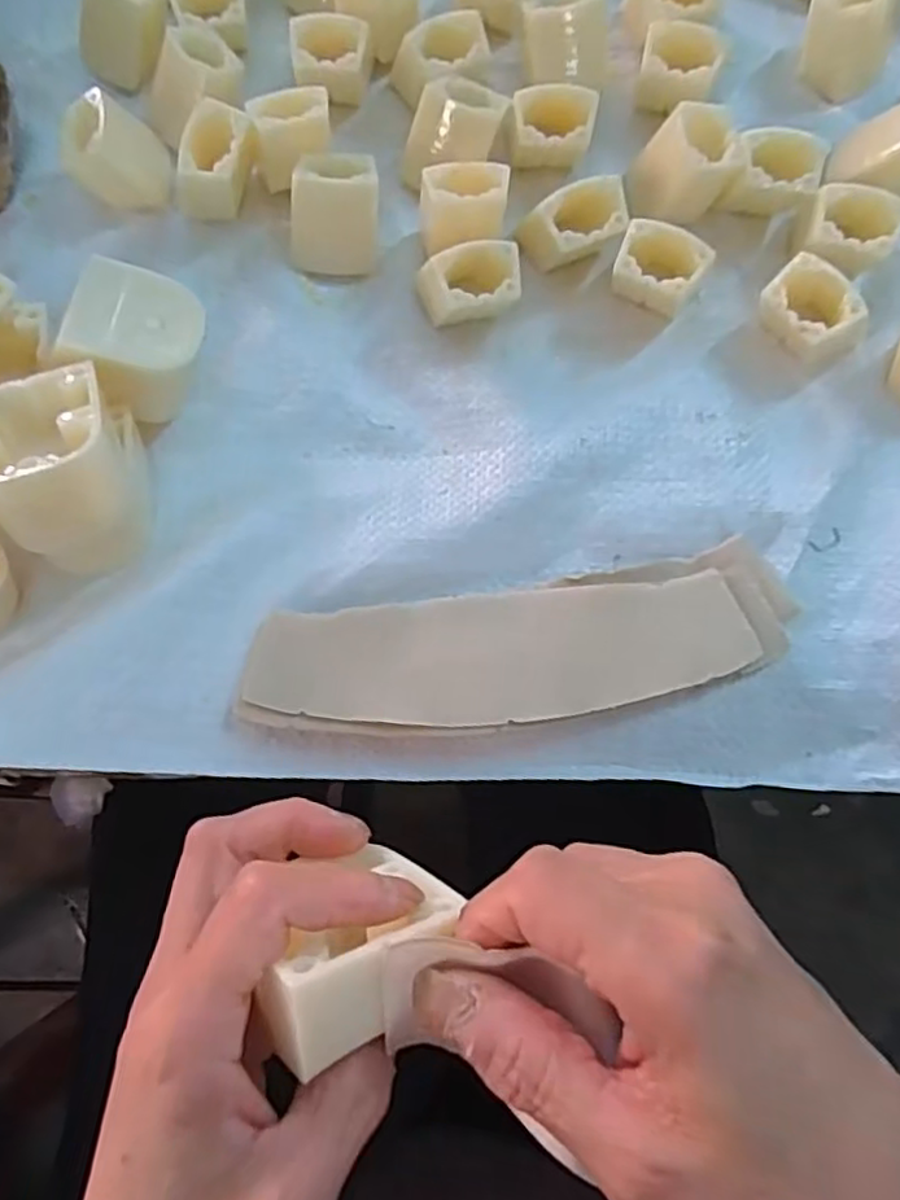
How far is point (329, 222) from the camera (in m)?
0.331
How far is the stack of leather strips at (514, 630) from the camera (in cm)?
29.5
